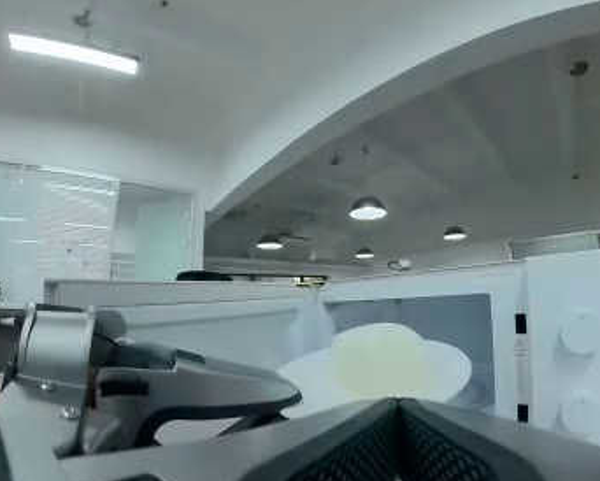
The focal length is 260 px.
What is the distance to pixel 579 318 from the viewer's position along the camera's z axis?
4.87 inches

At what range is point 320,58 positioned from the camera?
2.025 meters

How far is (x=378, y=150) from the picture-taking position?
387.2 centimetres

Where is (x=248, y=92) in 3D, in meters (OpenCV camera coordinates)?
(-0.706, -1.768, 3.209)

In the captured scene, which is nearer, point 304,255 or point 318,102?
point 318,102

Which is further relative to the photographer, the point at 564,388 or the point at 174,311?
the point at 174,311

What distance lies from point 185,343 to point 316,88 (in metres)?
2.103

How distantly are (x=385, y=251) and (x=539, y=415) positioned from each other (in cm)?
672.2

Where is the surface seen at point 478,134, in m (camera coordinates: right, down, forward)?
(2.550, -1.739, 3.300)

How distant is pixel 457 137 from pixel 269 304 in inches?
168.74

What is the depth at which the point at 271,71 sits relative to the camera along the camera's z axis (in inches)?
109.79

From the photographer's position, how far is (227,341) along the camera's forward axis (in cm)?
33.8

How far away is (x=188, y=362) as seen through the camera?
135 millimetres

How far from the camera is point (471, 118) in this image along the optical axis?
3.091 meters

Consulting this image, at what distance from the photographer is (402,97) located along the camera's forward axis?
1.436 m

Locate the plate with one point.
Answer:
(378,358)

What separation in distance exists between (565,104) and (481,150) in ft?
5.104

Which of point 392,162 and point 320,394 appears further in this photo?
point 392,162
